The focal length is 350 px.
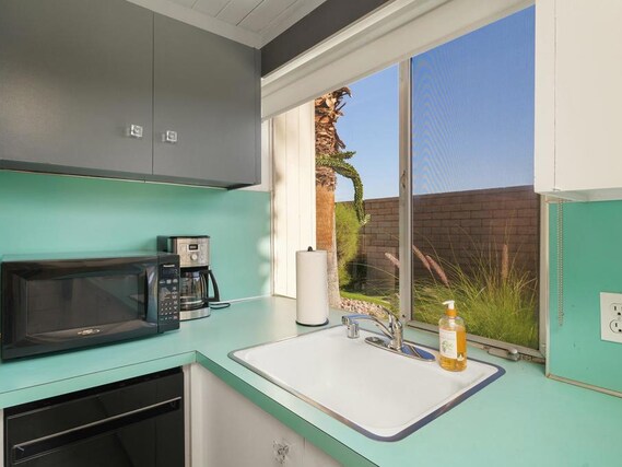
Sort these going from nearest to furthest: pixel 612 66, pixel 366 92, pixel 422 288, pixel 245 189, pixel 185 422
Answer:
pixel 612 66 < pixel 185 422 < pixel 422 288 < pixel 366 92 < pixel 245 189

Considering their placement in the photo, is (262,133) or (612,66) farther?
(262,133)

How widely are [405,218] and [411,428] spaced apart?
2.94 ft

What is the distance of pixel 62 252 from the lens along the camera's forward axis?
1.43m

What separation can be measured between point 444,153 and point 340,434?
1.07m

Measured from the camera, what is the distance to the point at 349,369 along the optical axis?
125 centimetres

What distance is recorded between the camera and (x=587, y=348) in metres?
0.90

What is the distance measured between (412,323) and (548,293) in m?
0.57

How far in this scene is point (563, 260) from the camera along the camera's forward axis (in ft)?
3.08

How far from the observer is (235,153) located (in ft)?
5.32

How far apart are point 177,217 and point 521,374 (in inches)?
61.8

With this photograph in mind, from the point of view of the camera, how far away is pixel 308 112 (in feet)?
6.72

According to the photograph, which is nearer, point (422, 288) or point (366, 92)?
point (422, 288)

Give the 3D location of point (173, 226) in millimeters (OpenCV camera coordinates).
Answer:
(-711, -34, 1747)

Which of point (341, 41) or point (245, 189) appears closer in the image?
point (341, 41)

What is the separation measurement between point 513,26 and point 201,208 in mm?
1536

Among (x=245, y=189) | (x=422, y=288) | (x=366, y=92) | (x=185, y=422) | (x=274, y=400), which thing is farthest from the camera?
(x=245, y=189)

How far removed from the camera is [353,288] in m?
1.81

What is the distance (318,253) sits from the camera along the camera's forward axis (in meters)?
1.44

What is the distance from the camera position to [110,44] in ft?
4.13

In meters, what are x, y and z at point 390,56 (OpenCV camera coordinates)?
(0.30, -0.68, 1.34)

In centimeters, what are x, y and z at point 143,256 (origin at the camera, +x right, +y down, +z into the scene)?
(-65, 9, 130)

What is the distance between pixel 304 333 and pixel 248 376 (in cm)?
42
